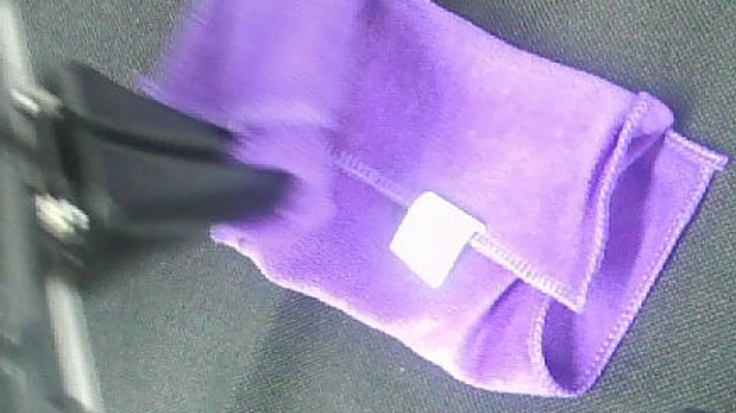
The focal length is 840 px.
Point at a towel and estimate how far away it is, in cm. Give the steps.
Position in the image: (476, 219)
Endpoints: (316, 294), (484, 30)
Span in the image = √((484 - 316)² + (294 - 30)²) = 313 px
True span ≈ 11.4 cm
Depth = focal length × true span / span in the image = 840 × 11.4 / 313 = 30.6 cm
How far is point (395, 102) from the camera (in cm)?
31.2
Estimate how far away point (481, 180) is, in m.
0.297
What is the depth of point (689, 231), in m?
0.297
